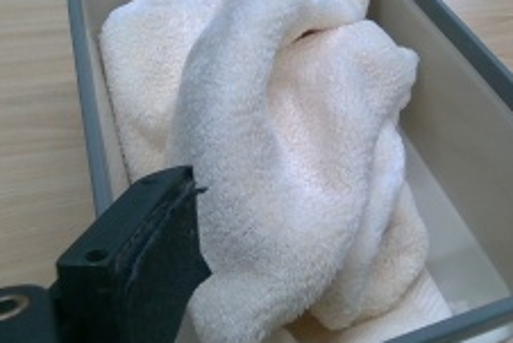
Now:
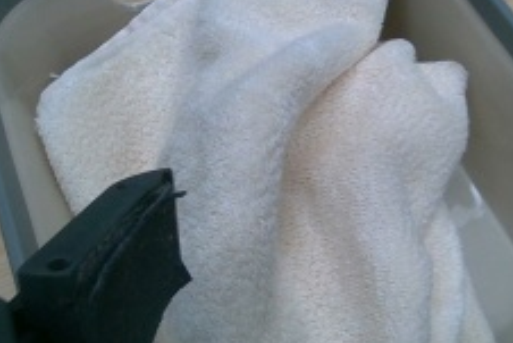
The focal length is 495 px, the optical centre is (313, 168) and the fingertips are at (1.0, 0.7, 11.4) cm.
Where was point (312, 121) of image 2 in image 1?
[301, 49]
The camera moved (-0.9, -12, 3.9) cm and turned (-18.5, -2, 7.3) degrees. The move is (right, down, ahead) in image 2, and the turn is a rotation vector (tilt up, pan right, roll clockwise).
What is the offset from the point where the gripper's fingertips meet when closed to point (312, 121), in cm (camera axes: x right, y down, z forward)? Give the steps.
In image 1: (301, 49)
Lens distortion: small
With the camera's turn undone = (301, 49) rotated by (18.5, 2, -7.3) degrees = (289, -139)
Parallax in y = -139 - 121 = -260 px
Pixels from centre = -139 - 168 = -307 px
Depth = (focal length * move down - pixels from centre * move ahead) / parallax = (495 * (-12) - (-307) * 3.9) / (-260) = (-5940 - (-1197.3)) / (-260) = -4742.7 / (-260) = 18.2 cm
Right of the camera = (x - centre x) * depth / focal length = (312 - 313) * 18.2 / 495 = 0.0 cm
Down from the camera = (y - centre y) * depth / focal length = (121 - 168) * 18.2 / 495 = -1.7 cm
Offset = (right, down, depth) - fingertips = (0.0, -1.7, 18.2) - (1.0, 0.7, 11.4) = (-1.0, -2.4, 6.8) cm
Is that point where the fingertips would close? no
